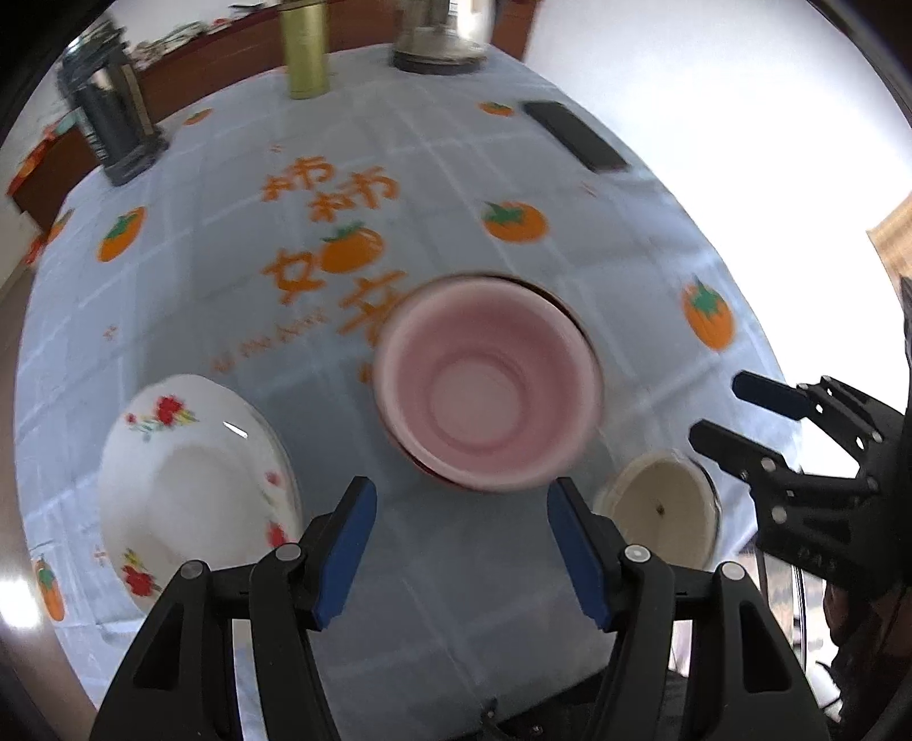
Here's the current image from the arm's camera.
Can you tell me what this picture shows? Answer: Black gripper fingers with blue pads reach over a table covered with a persimmon-patterned cloth, where a pink bowl sits beside a white plate decorated with red flowers.
Report the depth value at the pink bowl @ column 487, row 393. Answer: 9.1 in
How wide is the pink bowl @ column 487, row 393 from the gripper's point of view? Answer: 4.8 in
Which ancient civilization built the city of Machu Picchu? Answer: The Inca
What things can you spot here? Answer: pink bowl, flowered plate, patterned tablecloth, robot grippers
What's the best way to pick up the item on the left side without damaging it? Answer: Gently, holding it by the rim
